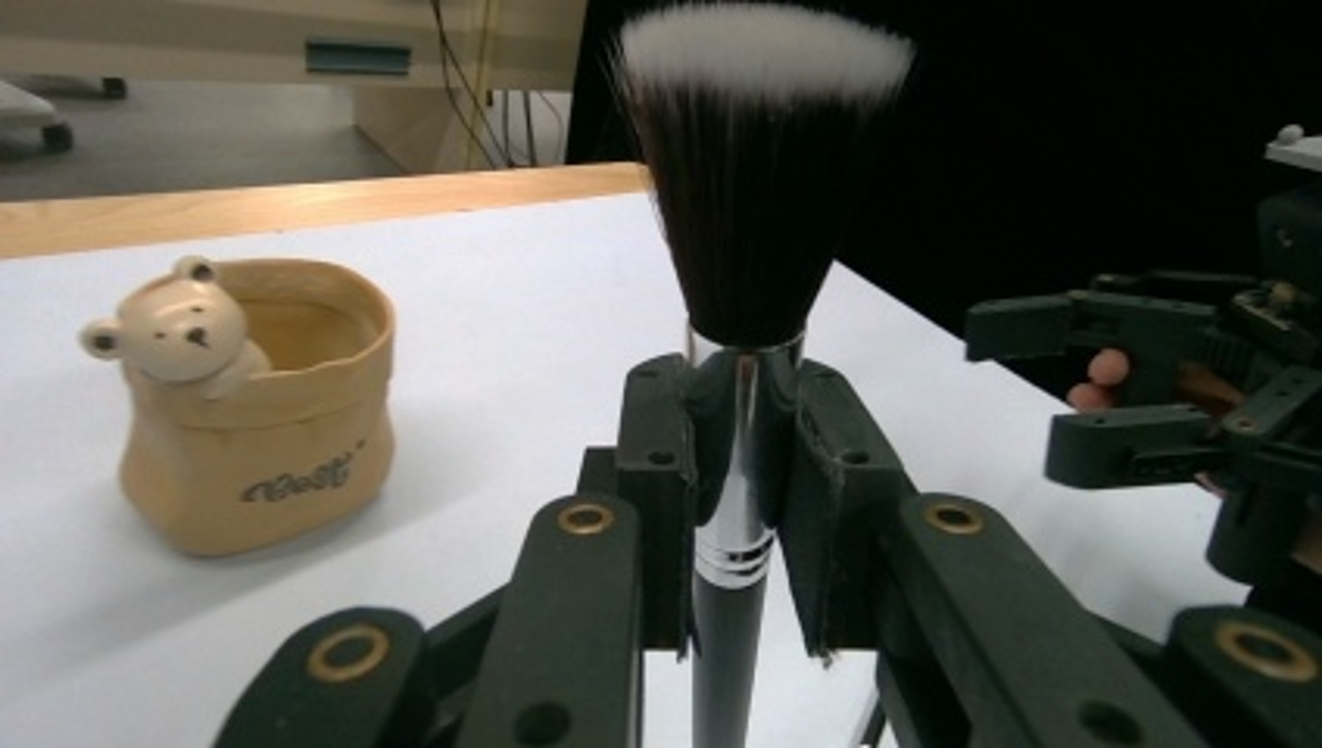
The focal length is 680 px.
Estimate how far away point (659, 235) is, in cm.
53.0
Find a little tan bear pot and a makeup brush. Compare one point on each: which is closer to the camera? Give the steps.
Little tan bear pot: at (222, 344), depth: about 17.9 cm
Makeup brush: at (756, 85), depth: about 6.4 cm
Comparison: 6.4 < 17.9
Answer: makeup brush
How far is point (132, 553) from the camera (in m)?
0.222
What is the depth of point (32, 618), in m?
0.199
